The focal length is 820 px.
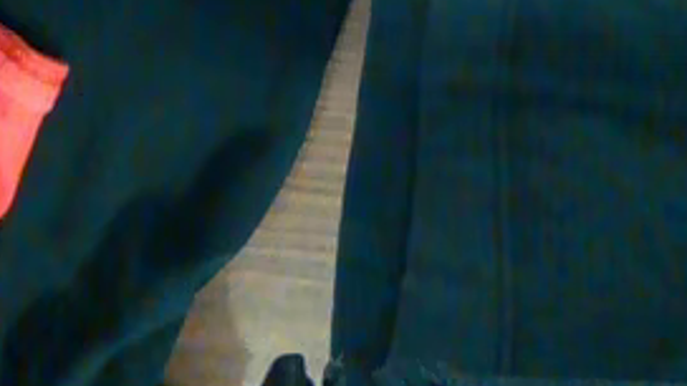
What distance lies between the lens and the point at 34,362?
0.914 ft

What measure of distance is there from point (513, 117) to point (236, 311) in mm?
112

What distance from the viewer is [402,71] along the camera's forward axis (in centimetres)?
25.0

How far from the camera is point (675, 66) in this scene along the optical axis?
0.757ft

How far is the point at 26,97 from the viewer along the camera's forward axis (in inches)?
10.00

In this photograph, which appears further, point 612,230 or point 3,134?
point 3,134

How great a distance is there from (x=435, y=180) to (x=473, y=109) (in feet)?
0.079

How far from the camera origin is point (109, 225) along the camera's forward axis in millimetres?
273

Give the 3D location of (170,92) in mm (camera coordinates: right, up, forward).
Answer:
(-56, 33, 260)

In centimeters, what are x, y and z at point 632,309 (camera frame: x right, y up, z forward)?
(8.1, -3.2, 23.6)

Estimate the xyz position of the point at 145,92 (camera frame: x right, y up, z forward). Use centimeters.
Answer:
(-6.4, 3.3, 26.1)

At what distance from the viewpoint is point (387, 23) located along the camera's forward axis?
0.817 ft

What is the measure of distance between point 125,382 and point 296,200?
0.254ft

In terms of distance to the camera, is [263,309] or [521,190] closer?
[521,190]

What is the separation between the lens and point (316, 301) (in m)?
0.272

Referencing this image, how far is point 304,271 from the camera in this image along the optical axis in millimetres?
271

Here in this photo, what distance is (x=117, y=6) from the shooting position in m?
0.257

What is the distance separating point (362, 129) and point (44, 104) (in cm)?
10.1

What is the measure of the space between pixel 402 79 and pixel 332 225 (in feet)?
0.173

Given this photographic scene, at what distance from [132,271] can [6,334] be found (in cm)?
5.5
